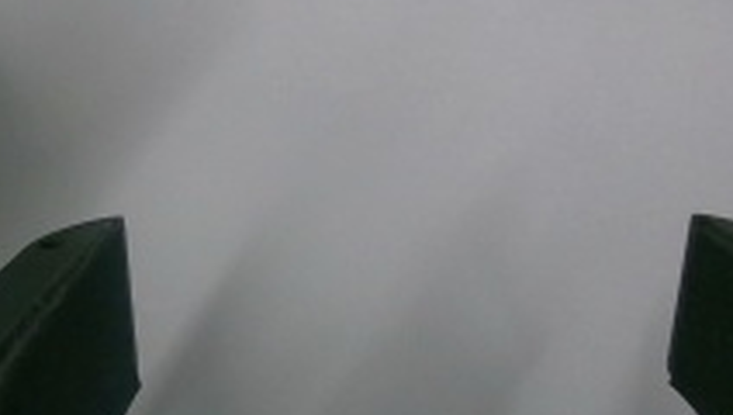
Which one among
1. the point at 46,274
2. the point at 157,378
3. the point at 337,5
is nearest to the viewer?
the point at 46,274

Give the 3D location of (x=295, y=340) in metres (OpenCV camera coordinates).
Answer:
(-0.012, 0.023, 0.127)

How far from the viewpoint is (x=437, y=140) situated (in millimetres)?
143

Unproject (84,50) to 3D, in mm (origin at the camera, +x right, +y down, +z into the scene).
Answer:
(-54, -30, 140)

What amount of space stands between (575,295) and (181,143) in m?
0.076

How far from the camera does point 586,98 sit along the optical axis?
15.0 centimetres

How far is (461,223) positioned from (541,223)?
0.015 m

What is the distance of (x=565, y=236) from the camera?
14.0 cm

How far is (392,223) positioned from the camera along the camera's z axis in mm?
136

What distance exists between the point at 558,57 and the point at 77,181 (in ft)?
0.314

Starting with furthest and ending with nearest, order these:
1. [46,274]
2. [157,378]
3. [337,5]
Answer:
1. [337,5]
2. [157,378]
3. [46,274]

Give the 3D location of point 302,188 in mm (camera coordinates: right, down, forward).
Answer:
(-12, -3, 136)

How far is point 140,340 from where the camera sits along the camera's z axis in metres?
0.124

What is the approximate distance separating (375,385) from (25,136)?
0.077m

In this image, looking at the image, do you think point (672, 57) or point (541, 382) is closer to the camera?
point (541, 382)

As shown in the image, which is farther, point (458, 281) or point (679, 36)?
point (679, 36)

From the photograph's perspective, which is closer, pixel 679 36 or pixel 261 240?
pixel 261 240

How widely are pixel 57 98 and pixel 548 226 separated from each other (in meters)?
0.094

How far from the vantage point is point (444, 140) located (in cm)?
14.3

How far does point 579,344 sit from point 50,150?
100 mm

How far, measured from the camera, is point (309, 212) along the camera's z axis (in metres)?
0.135

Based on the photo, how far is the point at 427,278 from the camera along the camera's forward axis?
0.134 metres

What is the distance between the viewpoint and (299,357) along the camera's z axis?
12.6 centimetres
